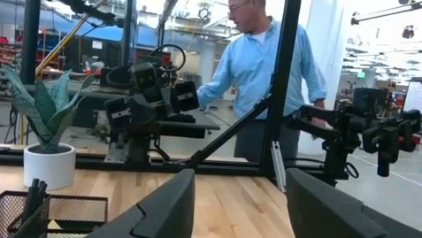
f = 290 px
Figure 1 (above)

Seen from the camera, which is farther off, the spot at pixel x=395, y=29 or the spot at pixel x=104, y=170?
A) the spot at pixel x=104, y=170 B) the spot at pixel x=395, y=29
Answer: B
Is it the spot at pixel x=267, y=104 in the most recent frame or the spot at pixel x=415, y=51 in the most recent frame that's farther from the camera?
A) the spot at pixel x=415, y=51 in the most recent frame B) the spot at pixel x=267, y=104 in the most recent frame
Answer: A
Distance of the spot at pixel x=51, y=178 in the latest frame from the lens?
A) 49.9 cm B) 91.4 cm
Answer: A
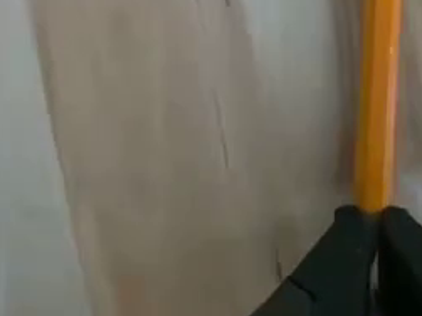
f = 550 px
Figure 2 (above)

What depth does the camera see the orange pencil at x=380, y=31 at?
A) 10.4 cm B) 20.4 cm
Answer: A
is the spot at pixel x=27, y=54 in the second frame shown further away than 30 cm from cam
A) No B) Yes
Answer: A
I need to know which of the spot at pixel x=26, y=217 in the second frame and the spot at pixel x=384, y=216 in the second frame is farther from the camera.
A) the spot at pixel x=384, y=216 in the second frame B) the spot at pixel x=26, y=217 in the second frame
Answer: B
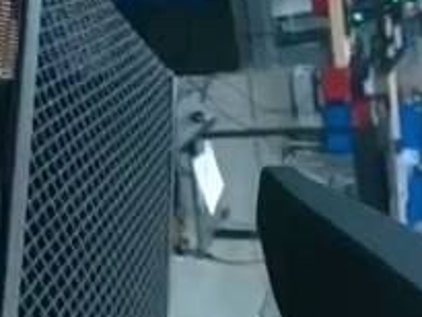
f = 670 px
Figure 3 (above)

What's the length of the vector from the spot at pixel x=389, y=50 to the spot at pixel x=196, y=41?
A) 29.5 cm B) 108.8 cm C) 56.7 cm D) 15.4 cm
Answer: B
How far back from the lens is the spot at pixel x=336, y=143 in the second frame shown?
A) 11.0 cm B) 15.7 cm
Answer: A
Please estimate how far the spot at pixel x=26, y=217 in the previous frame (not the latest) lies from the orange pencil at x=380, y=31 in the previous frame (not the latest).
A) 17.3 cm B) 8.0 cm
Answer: B
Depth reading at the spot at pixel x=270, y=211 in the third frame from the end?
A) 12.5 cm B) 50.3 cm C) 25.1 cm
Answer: B
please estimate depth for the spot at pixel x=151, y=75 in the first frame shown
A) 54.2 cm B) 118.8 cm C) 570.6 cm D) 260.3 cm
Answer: A
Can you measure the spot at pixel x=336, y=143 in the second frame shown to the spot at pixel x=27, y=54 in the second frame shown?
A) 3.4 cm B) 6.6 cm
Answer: B
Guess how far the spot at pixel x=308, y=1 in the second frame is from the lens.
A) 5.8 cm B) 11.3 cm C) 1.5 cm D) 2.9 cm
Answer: B
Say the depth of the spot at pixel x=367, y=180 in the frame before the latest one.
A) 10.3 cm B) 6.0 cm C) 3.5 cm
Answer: A
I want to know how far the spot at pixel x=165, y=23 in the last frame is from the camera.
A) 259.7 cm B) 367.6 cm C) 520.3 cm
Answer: A
